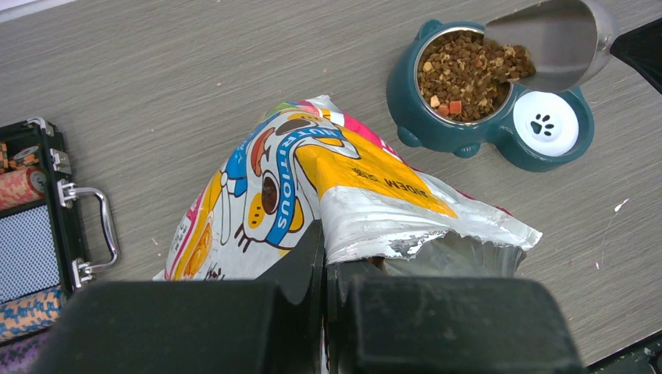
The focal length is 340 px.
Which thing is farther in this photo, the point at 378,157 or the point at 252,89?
the point at 252,89

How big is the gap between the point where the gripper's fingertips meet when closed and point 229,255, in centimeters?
7.1

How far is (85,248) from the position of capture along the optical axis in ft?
1.293

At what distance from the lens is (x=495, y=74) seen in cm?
38.7

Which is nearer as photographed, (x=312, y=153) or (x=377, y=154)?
(x=312, y=153)

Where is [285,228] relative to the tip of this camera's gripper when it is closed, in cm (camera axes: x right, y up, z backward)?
(-1.8, -0.1, -1.0)

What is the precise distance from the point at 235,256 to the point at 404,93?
1.008 ft

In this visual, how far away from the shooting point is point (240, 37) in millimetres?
469

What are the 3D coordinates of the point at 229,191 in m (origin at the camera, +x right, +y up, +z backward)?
(-0.065, -0.002, -0.214)

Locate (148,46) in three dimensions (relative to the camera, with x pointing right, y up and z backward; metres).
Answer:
(-0.251, 0.196, -0.461)

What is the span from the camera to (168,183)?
0.424 m

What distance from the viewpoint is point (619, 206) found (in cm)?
43.9

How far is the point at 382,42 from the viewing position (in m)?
0.475

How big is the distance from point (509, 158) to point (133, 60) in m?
0.523

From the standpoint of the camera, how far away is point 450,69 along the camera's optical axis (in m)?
0.405

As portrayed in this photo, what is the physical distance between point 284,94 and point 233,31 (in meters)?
0.121

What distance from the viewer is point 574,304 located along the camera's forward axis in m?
0.412

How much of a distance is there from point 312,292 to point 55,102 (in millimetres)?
528

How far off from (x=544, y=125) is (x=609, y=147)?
103 mm

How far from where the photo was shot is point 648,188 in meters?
0.446

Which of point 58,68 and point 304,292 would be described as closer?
point 304,292

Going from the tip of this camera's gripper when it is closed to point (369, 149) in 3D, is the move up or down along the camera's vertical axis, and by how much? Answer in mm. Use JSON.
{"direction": "up", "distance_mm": 39}

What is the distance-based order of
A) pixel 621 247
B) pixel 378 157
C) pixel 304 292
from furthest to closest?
pixel 621 247 > pixel 378 157 > pixel 304 292

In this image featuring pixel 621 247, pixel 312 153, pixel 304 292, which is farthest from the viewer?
pixel 621 247

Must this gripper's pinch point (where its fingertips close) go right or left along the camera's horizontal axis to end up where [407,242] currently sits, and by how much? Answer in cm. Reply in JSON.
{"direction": "right", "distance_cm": 2.8}

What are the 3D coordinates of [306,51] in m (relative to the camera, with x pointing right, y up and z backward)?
(-0.034, 0.190, -0.468)

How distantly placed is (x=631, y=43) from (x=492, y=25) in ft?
0.534
